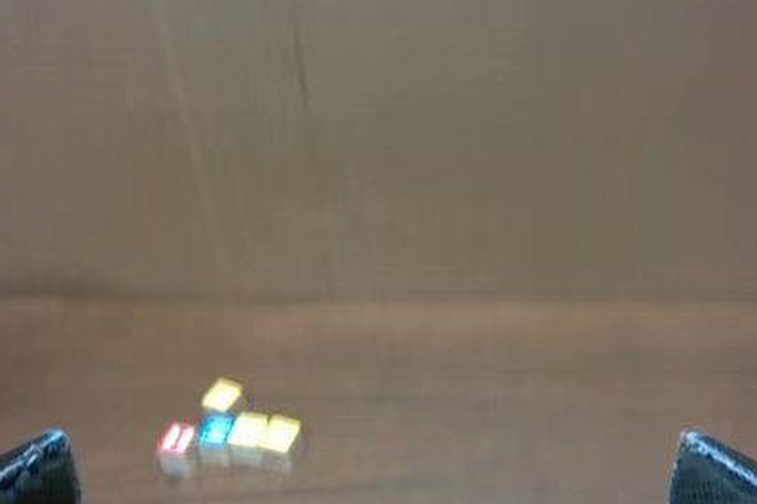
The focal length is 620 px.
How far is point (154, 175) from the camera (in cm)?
71.9
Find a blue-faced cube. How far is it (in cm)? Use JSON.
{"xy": [217, 425], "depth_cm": 58.1}
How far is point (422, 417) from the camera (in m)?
0.60
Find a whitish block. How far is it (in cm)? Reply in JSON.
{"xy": [175, 451], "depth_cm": 56.1}
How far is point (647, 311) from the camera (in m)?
0.70
